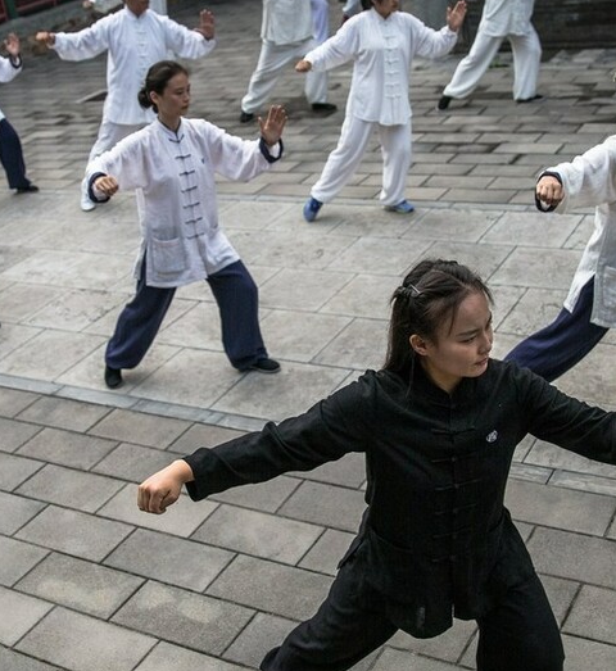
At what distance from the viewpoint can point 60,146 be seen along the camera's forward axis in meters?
11.0

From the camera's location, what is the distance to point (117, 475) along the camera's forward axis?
4.96 m

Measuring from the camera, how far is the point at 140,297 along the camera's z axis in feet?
18.4

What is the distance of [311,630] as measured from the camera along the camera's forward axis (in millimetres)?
3089

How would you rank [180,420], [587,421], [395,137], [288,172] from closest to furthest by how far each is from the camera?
[587,421], [180,420], [395,137], [288,172]

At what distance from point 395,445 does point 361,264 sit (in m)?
4.27

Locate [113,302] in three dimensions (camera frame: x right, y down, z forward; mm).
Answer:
(-1267, -217, 6932)

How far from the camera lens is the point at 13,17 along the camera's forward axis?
52.7 feet

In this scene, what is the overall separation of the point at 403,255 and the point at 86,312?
81.8 inches

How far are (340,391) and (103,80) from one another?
484 inches

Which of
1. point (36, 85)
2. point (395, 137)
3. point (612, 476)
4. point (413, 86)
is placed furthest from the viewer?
point (36, 85)

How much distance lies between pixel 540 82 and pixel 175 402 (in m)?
6.57

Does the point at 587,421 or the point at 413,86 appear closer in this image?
the point at 587,421

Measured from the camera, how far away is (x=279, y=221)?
7.92 m

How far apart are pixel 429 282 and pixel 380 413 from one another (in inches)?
14.2

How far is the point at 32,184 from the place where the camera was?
968cm

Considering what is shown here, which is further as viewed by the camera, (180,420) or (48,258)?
(48,258)

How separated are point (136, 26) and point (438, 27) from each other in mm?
4834

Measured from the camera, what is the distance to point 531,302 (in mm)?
6116

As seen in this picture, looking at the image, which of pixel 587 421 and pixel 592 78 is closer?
pixel 587 421

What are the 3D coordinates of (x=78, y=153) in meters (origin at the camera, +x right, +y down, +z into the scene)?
(-2.30, -1.83, 10.66)

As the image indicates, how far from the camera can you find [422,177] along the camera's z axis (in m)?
8.47

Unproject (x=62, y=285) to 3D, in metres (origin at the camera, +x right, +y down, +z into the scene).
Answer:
(-1.69, -0.34, 7.30)
